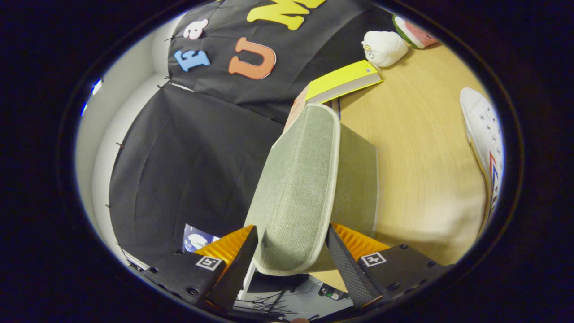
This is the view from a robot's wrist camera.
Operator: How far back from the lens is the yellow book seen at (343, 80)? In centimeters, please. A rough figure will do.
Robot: 36
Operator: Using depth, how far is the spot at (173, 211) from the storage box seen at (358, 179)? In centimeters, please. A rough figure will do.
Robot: 118
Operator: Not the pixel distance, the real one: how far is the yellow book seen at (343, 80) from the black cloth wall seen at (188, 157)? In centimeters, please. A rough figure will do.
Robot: 108
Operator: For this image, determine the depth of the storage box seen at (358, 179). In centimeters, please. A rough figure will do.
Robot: 19
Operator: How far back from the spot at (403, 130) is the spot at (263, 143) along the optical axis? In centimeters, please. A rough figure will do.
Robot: 84
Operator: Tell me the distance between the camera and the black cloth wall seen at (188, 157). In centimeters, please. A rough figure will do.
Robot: 87
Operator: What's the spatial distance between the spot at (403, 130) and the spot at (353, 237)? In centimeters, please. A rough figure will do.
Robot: 25
